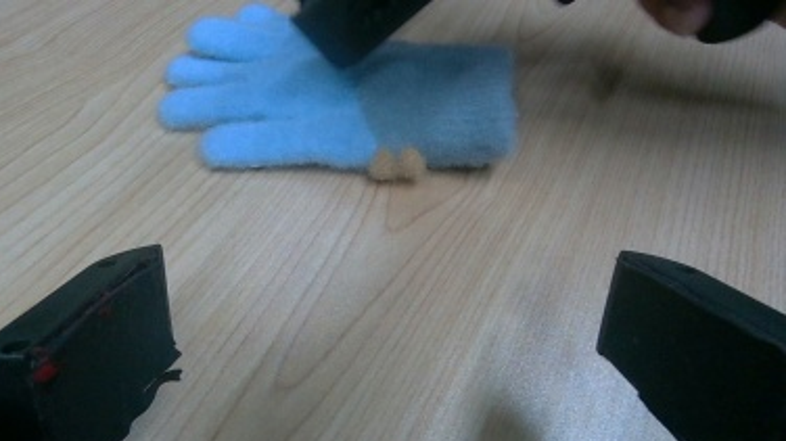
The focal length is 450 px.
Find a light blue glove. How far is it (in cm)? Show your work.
Position in the image: (339, 99)
Endpoints: (172, 85), (513, 90)
Apparent span = sqrt((513 - 172)^2 + (90 - 85)^2) = 341 px
Real span: about 13.0 cm
Distance = focal length * real span / apparent span = 450 * 13.0 / 341 = 17.2 cm
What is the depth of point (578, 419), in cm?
10.8
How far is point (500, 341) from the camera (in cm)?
12.0
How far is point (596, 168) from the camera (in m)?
0.160
